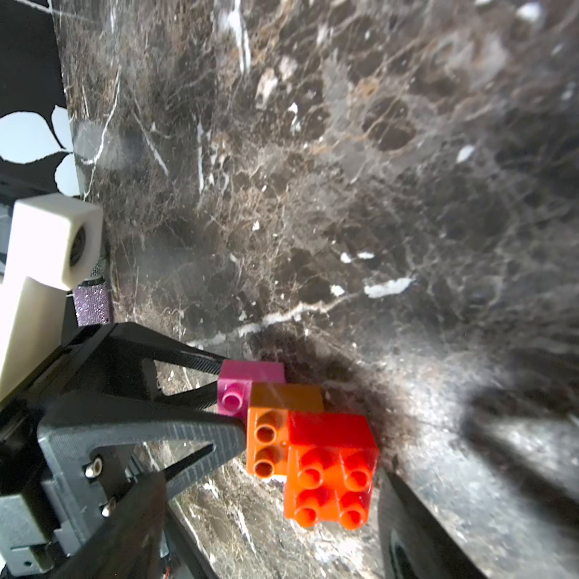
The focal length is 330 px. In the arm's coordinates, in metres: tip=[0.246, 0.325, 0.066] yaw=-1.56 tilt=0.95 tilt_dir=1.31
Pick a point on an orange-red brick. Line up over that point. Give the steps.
Orange-red brick: at (329, 465)
Spot straight below the gripper: (344, 438)
Offset right in the image: about -0.001 m
Offset up in the image: about -0.009 m
Image right, in the arm's axes = (cos(yaw), sin(yaw)) = (cos(-1.56), sin(-1.56)) = (0.011, -1.000)
Image up, in the arm's axes = (-sin(yaw), cos(yaw)) = (1.000, 0.011)
Move = offset right * image right + offset up * image up = -0.001 * (0.011, -1.000) + (-0.009) * (1.000, 0.011) = (-0.009, 0.001) m
Target = tip + move = (0.246, 0.325) + (-0.009, 0.001) = (0.237, 0.326) m
Length of the move = sqrt((-0.009)^2 + 0.001^2) = 0.009 m
Lined up already (within 0.02 m)? 0.009 < 0.02, so yes
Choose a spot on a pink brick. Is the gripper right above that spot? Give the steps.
Pink brick: at (251, 374)
Spot straight below the gripper: (344, 438)
Offset right in the image: about -0.054 m
Offset up in the image: about 0.002 m
Image right, in the arm's axes = (cos(yaw), sin(yaw)) = (cos(-1.56), sin(-1.56)) = (0.011, -1.000)
Image up, in the arm's axes = (-sin(yaw), cos(yaw)) = (1.000, 0.011)
Move = offset right * image right + offset up * image up = -0.054 * (0.011, -1.000) + 0.002 * (1.000, 0.011) = (0.001, 0.054) m
Target = tip + move = (0.246, 0.325) + (0.001, 0.054) = (0.247, 0.379) m
Length of the move = sqrt(0.001^2 + 0.054^2) = 0.054 m
Lined up (within 0.02 m)? 0.054 >= 0.02, so no
